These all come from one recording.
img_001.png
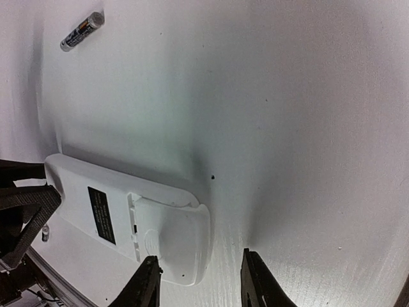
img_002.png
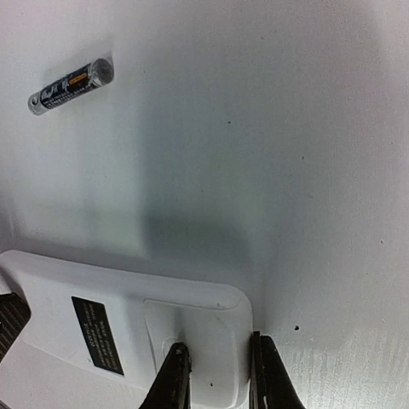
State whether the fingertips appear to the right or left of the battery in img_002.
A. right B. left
A. right
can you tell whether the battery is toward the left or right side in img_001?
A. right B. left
B. left
